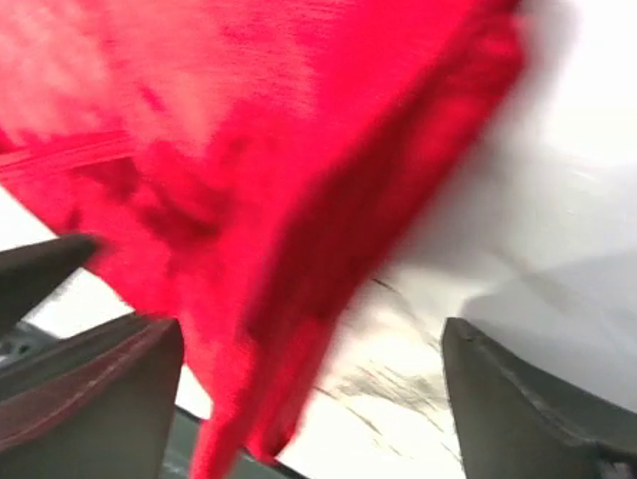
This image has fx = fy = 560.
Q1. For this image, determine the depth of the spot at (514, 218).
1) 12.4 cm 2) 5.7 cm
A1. 1) 12.4 cm

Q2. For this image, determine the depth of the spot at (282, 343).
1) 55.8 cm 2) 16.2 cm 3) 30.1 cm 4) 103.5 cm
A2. 2) 16.2 cm

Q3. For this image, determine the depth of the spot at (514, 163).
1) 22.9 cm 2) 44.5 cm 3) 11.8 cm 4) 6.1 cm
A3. 3) 11.8 cm

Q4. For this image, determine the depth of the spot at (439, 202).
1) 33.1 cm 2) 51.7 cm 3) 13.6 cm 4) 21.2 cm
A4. 3) 13.6 cm

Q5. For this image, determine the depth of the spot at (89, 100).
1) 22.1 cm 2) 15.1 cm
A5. 1) 22.1 cm

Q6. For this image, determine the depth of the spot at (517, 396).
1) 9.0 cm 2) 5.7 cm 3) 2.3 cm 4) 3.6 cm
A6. 1) 9.0 cm

